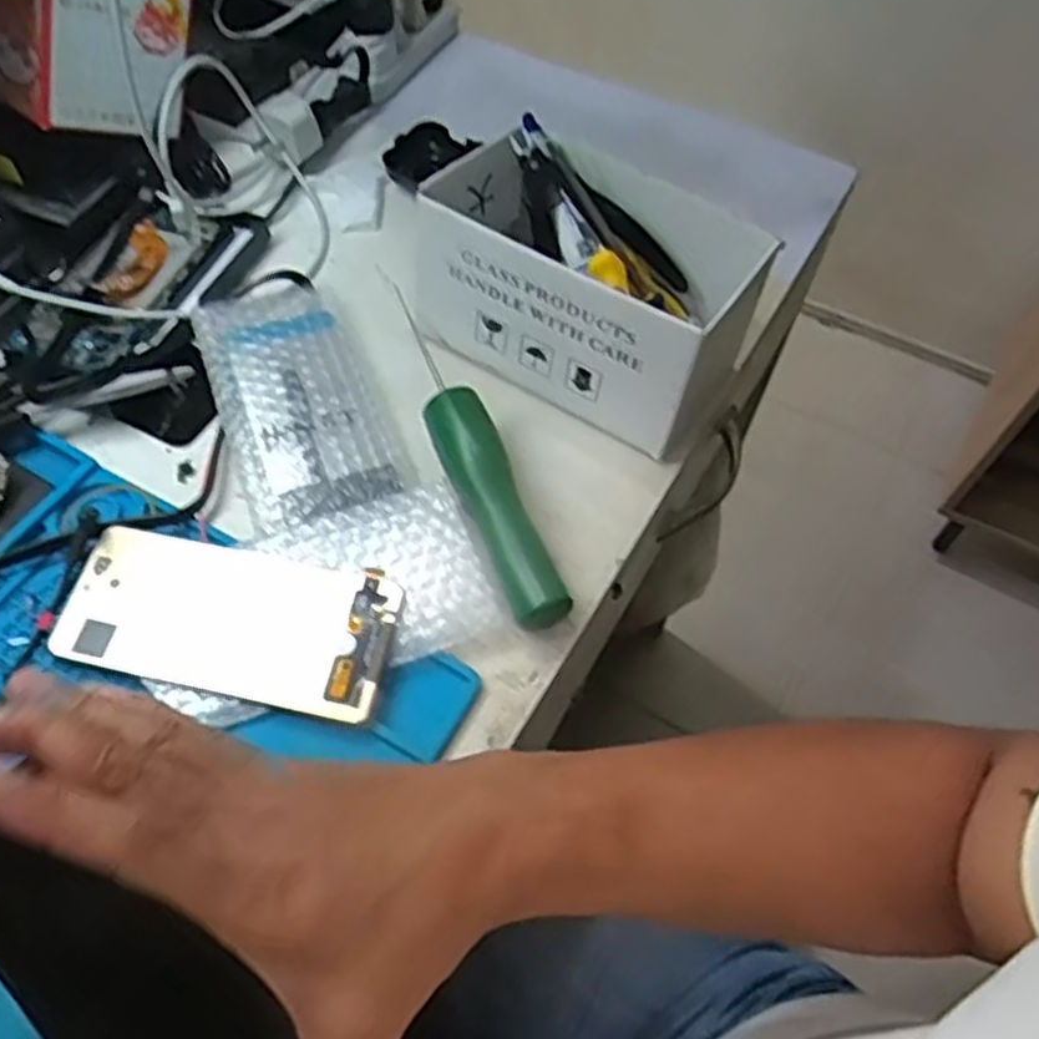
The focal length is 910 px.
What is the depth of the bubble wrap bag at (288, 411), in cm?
52.5
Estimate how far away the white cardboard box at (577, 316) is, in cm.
52.1
